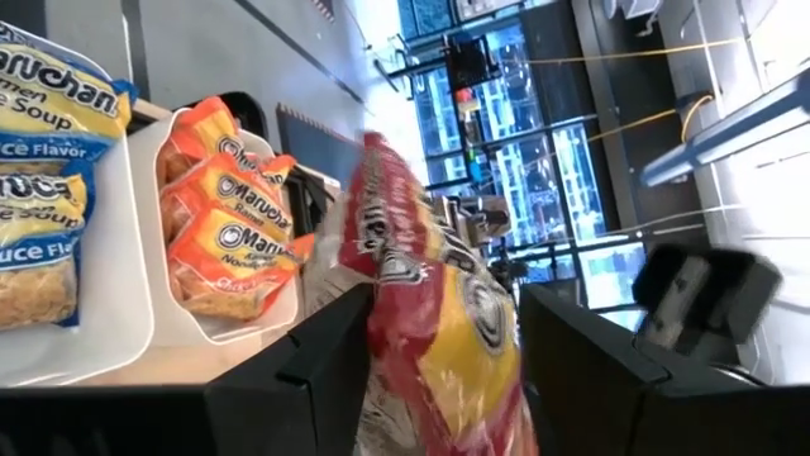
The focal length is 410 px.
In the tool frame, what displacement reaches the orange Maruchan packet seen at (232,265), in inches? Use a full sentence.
In the end effector's own frame, reaching the orange Maruchan packet seen at (232,265) takes a move of 6.4 in left, 3.5 in down and 8.8 in forward.
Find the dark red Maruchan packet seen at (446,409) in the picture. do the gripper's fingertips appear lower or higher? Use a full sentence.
In the picture, the gripper's fingertips appear higher than the dark red Maruchan packet seen at (446,409).
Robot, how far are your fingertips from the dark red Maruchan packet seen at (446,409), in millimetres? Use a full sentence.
The separation between the fingertips and the dark red Maruchan packet seen at (446,409) measures 28 mm.
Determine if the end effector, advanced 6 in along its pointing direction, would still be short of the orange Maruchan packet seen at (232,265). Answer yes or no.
Yes.
